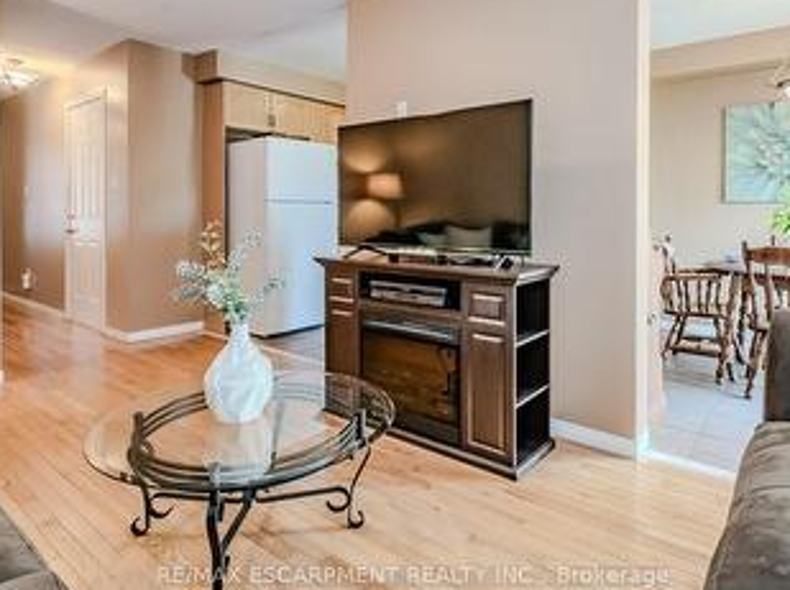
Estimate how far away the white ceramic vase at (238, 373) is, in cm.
176.0
